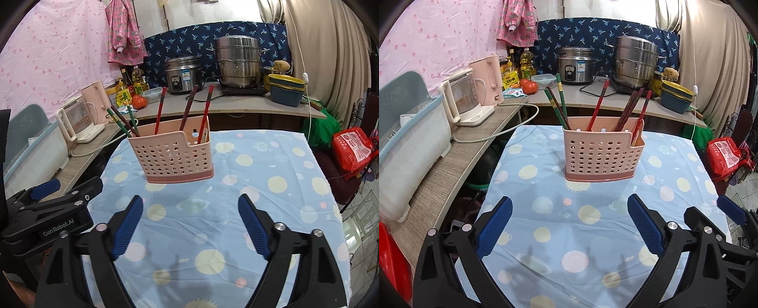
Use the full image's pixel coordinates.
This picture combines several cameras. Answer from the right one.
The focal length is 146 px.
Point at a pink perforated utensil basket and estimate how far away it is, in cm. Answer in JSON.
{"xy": [602, 153], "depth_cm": 30.2}
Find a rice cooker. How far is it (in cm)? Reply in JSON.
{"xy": [576, 64], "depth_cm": 77.7}
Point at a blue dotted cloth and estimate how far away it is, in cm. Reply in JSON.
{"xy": [568, 227], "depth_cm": 27.0}
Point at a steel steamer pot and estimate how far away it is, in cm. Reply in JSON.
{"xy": [635, 61], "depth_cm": 62.9}
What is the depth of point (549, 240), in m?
0.250
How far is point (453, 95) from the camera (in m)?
0.383
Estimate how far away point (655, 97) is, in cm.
74.8
